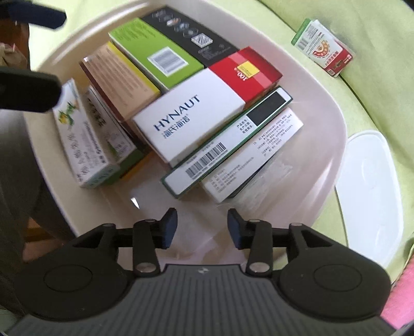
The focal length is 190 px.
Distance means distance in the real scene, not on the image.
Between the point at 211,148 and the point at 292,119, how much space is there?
0.356ft

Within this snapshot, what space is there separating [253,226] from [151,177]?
7.25 inches

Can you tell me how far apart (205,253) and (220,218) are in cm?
5.4

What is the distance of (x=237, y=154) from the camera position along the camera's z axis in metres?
0.20

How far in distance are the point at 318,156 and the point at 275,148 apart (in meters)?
0.05

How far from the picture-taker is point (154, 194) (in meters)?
0.25

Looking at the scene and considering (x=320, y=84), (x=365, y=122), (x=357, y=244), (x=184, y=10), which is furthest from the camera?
(x=365, y=122)

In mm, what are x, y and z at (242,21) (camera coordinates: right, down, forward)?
(52, -191, 202)

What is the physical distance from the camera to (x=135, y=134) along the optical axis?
0.636 ft

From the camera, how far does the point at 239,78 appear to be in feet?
0.60

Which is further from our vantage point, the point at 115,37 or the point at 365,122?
the point at 365,122

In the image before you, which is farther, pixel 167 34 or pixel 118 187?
pixel 118 187

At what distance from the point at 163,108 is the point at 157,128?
0.77 inches

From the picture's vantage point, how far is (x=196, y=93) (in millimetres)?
177

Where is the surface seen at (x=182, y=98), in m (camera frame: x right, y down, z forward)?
(-0.019, -0.063, 0.175)

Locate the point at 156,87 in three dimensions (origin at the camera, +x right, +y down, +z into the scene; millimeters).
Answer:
(-46, -78, 180)

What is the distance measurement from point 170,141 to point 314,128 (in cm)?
17.9

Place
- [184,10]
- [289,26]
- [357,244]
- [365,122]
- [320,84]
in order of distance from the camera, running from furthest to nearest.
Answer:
[289,26] > [365,122] > [357,244] > [184,10] > [320,84]

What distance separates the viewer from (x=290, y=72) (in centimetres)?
20.2

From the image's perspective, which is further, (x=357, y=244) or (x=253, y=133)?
(x=357, y=244)

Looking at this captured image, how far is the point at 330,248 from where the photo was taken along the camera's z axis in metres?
0.06

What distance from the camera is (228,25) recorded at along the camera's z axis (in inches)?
8.41

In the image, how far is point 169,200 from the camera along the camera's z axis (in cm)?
25.0
